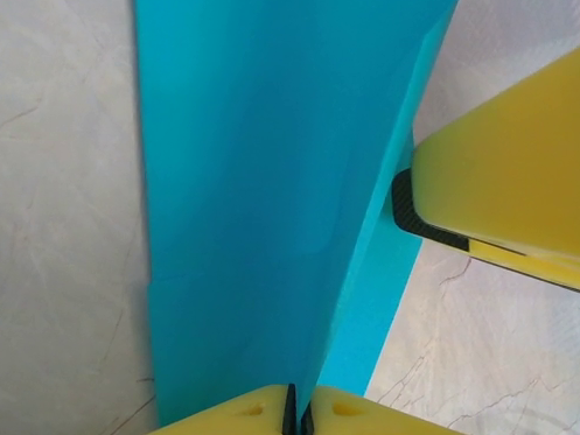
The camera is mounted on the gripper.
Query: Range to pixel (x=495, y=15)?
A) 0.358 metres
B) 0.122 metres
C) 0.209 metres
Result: C)
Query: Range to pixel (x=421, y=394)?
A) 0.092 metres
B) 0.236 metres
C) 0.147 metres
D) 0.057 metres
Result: C)
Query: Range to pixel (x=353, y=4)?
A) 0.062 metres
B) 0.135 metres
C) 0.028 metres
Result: B)
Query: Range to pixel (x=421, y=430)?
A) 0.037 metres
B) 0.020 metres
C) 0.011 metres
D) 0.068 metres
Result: D)
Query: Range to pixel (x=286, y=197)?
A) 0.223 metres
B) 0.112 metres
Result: B)
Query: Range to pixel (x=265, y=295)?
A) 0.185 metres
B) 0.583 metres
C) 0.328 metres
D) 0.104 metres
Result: D)
